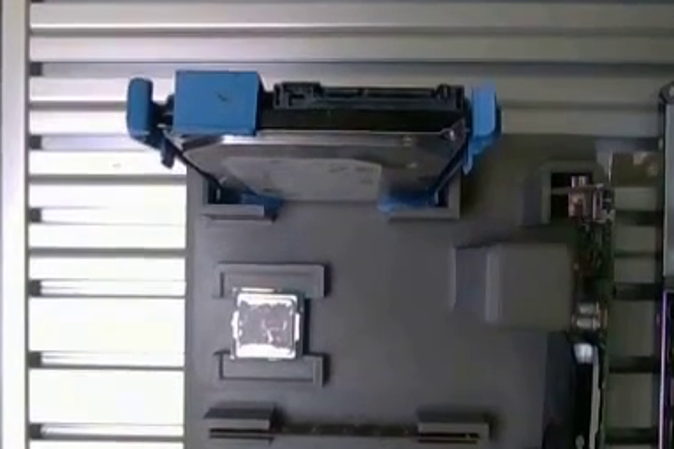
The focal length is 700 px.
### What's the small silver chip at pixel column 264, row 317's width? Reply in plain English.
The real width of the small silver chip at pixel column 264, row 317 is roughly 1.4 inches.

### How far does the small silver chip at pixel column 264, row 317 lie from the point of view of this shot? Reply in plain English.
The distance from the camera to the small silver chip at pixel column 264, row 317 comes out to 14.0 inches.

